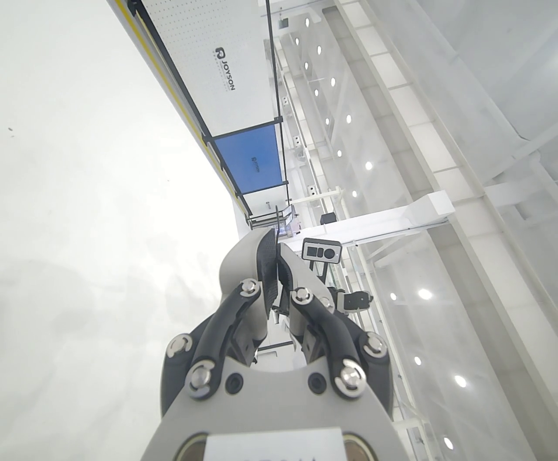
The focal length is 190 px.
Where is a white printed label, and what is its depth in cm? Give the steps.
Position in the image: (311, 444)
Edge pixels: (206, 444), (343, 444)
Span in the image = 343 - 206 = 137 px
Physical span: about 3.3 cm
Depth = focal length * physical span / span in the image = 190 * 3.3 / 137 = 4.6 cm
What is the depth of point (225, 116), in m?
1.864
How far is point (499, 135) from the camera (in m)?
2.243
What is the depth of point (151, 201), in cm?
26.6
